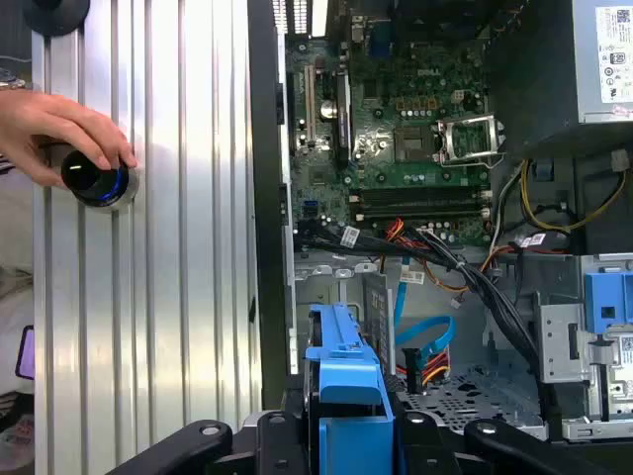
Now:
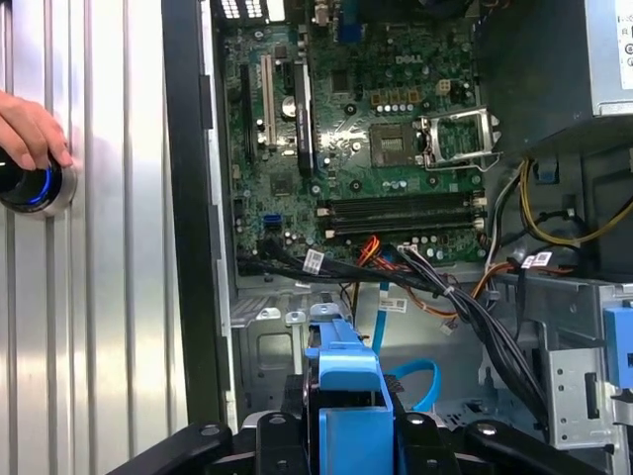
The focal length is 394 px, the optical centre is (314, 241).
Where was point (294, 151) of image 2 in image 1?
[330, 147]
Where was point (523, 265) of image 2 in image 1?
[522, 245]
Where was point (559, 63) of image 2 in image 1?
[554, 80]
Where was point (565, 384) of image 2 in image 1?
[552, 332]
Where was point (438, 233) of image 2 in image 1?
[450, 219]
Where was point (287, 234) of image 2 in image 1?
[322, 216]
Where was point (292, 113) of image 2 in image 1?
[329, 115]
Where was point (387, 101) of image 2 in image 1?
[409, 107]
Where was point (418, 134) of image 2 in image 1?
[435, 135]
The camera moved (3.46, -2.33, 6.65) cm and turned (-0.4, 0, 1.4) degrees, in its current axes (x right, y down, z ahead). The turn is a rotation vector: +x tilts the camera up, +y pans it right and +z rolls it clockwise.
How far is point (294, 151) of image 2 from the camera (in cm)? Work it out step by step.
Match in image 1: (330, 147)
Lens distortion: small
With the camera's turn undone = (330, 147) rotated by (0.4, 0, -1.4) degrees = (328, 144)
Parallax in x = 328 − 294 = 34 px
Pixels from centre = 328 − 314 = 14 px
Depth = (focal length × move right − pixels from centre × move ahead) / parallax = (394 × 3.46 − 14 × 6.65) / 34 = (1363.24 − 93.1) / 34 = 1270.14 / 34 = 37.4 cm
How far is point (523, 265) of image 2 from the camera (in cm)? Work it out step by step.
Match in image 1: (522, 245)
Lens distortion: small
With the camera's turn undone = (522, 245) rotated by (0.4, 0, -1.4) degrees = (522, 237)
Parallax in y = 237 − 265 = -28 px
Pixels from centre = 237 − 241 = -4 px
Depth = (focal length × move down − pixels from centre × move ahead) / parallax = (394 × (-2.33) − (-4) × 6.65) / (-28) = (-918.02 − (-26.6)) / (-28) = -891.42 / (-28) = 31.8 cm
